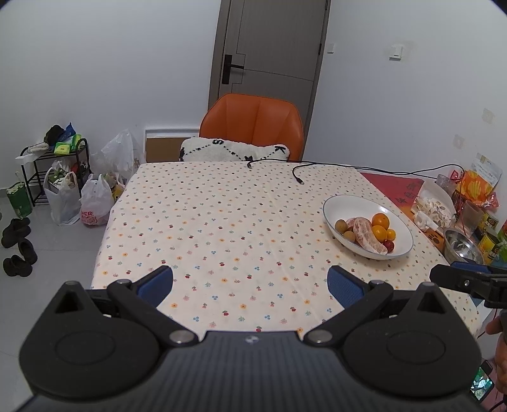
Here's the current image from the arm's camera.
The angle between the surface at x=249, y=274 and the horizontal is 0 degrees.
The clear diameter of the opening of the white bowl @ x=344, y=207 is 194 millimetres.
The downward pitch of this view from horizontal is 32 degrees.
